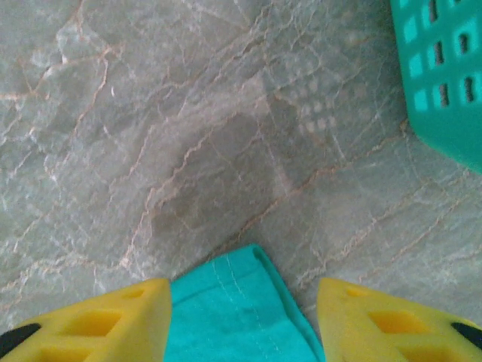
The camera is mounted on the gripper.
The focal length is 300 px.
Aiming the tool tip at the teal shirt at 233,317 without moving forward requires 0.4cm left and 2.9cm down.
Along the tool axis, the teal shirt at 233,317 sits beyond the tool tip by 1.3cm.
